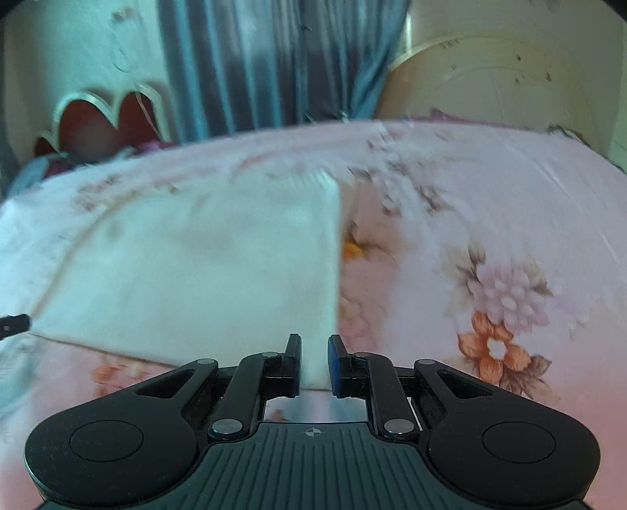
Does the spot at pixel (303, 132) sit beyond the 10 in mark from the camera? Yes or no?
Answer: Yes
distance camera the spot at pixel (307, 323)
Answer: 7.6 in
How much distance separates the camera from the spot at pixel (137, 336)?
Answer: 8.5 in
